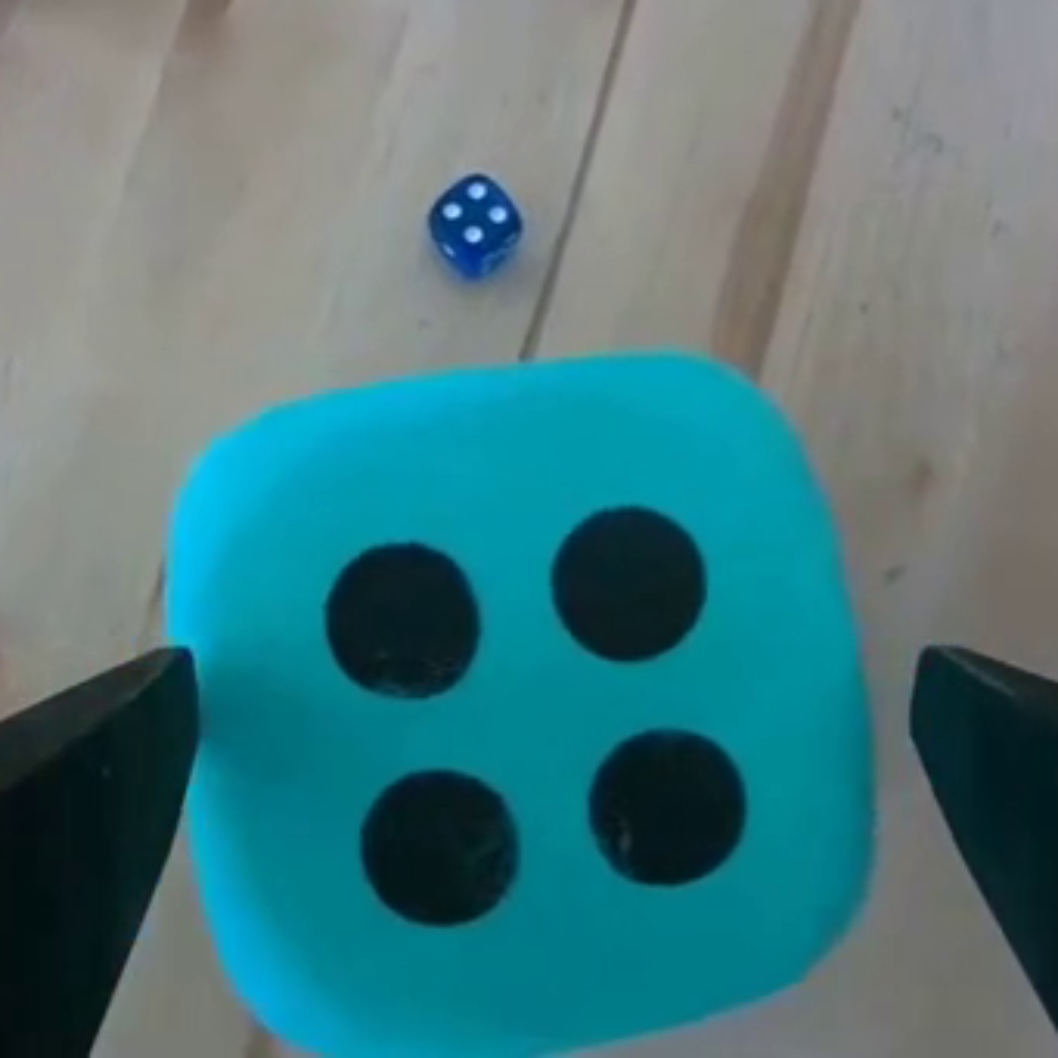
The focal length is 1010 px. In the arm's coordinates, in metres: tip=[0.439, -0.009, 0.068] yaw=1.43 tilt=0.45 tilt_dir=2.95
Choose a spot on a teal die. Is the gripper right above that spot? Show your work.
Teal die: at (510, 618)
Going straight down, the gripper lands at: (556, 681)
Error right in the image ~ -0.005 m
Error up in the image ~ 0.006 m
Image right, in the arm's axes = (cos(yaw), sin(yaw)) = (cos(1.43), sin(1.43)) = (0.140, 0.990)
Image up, in the arm's axes = (-sin(yaw), cos(yaw)) = (-0.990, 0.140)
Move = error right * image right + error up * image up = -0.005 * (0.140, 0.990) + 0.006 * (-0.990, 0.140) = (-0.007, -0.004) m
Goal = tip + move = (0.439, -0.009) + (-0.007, -0.004) = (0.432, -0.013) m
Distance to move = sqrt((-0.007)**2 + (-0.004)**2) = 0.008 m
Lined up (within 0.02 m)? 0.008 < 0.02, so yes
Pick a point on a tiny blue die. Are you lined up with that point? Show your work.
Tiny blue die: at (476, 218)
Going straight down, the gripper lands at: (556, 681)
Error right in the image ~ -0.006 m
Error up in the image ~ 0.079 m
Image right, in the arm's axes = (cos(yaw), sin(yaw)) = (cos(1.43), sin(1.43)) = (0.140, 0.990)
Image up, in the arm's axes = (-sin(yaw), cos(yaw)) = (-0.990, 0.140)
Move = error right * image right + error up * image up = -0.006 * (0.140, 0.990) + 0.079 * (-0.990, 0.140) = (-0.079, 0.005) m
Goal = tip + move = (0.439, -0.009) + (-0.079, 0.005) = (0.360, -0.004) m
Distance to move = sqrt((-0.079)**2 + 0.005**2) = 0.079 m
Lined up (within 0.02 m)? 0.079 >= 0.02, so no
